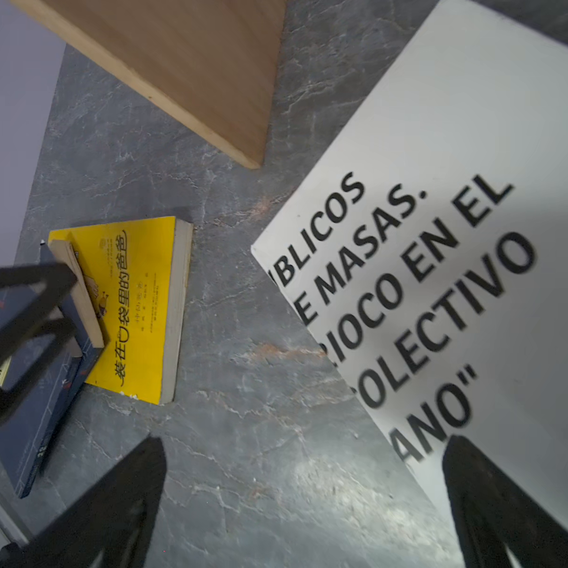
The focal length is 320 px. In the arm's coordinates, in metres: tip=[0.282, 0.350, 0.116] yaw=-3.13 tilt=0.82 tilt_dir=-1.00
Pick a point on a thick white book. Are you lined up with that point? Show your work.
Thick white book: at (533, 246)
Where the gripper would land if it went straight down: (365, 415)
Gap right in the picture ~ 0.071 m
Gap up in the picture ~ 0.065 m
Picture right, in the arm's axes = (cos(yaw), sin(yaw)) = (cos(-3.13), sin(-3.13)) = (-1.000, -0.012)
Picture up, in the arm's axes = (-sin(yaw), cos(yaw)) = (0.012, -1.000)
Move = gap right * picture right + gap up * picture up = 0.071 * (-1.000, -0.012) + 0.065 * (0.012, -1.000) = (-0.070, -0.066) m
Goal = tip + move = (0.282, 0.350) + (-0.070, -0.066) = (0.212, 0.284) m
Length of the move = sqrt((-0.070)**2 + (-0.066)**2) = 0.096 m
Lined up (within 0.02 m)? 0.096 >= 0.02, so no
